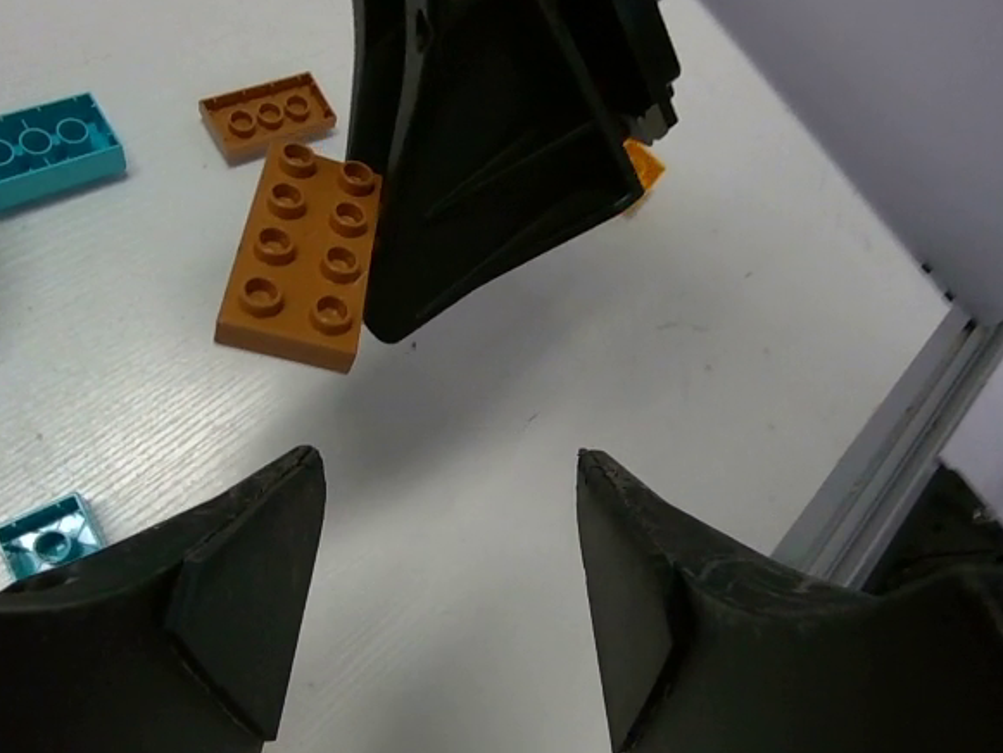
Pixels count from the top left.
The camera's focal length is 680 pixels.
Q: camera to the orange lego located at <296, 294> distance pls
A: 0.156 m
Q: How much jaw opening does the orange lego located at <296, 294> require?
A: 0.030 m
Q: distance the small teal lego located at <30, 156> and the orange lego located at <296, 294>
A: 0.229 m
